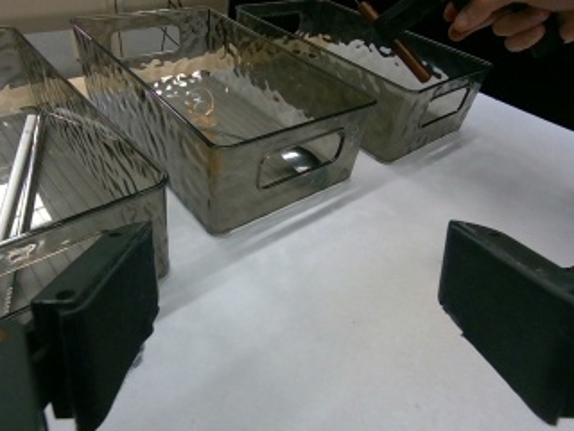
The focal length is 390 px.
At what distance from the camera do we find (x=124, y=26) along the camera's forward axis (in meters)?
0.394

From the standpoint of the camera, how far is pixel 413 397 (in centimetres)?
21.4

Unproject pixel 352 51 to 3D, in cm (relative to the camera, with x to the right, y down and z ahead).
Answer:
(9.0, -22.7, 54.1)

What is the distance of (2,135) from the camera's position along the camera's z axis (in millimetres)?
329

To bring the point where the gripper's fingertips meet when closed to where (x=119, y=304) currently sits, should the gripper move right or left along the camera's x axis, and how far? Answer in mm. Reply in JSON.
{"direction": "left", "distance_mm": 37}

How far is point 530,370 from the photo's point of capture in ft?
0.237

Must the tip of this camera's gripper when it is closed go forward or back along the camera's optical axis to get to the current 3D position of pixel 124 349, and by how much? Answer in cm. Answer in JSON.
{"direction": "back", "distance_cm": 3.8}

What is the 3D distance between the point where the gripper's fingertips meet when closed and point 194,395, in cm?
12.8

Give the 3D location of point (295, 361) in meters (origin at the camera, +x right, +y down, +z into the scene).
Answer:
(0.004, 0.082, 0.219)

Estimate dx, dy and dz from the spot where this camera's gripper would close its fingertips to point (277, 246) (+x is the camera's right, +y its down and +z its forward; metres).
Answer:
(-0.012, 0.015, 0.170)

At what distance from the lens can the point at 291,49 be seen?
1.366ft

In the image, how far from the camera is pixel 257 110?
433 millimetres

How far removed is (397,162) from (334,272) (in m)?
0.171

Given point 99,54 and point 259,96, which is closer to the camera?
point 99,54

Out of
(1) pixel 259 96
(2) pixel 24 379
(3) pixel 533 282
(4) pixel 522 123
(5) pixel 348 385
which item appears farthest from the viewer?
(4) pixel 522 123

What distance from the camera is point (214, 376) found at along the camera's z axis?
205 mm

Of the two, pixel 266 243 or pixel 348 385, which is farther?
pixel 266 243

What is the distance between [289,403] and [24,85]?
14.23 inches

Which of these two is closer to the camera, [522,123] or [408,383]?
[408,383]

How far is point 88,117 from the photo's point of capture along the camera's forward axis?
258 millimetres

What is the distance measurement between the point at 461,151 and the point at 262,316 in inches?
12.25

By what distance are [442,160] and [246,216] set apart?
233 millimetres

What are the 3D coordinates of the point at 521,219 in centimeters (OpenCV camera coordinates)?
(20.7, 0.4, 35.3)

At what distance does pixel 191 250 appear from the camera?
0.268 metres

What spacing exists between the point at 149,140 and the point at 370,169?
0.203 meters

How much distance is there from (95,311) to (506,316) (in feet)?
0.249

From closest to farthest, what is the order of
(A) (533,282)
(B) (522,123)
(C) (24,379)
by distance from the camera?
(C) (24,379) < (A) (533,282) < (B) (522,123)
